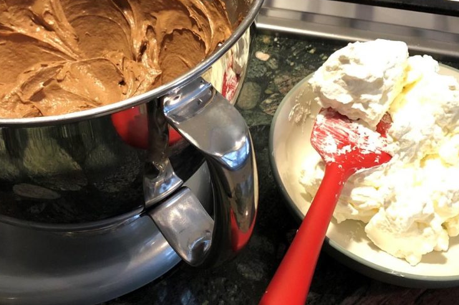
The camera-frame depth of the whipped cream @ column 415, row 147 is 0.518 metres.
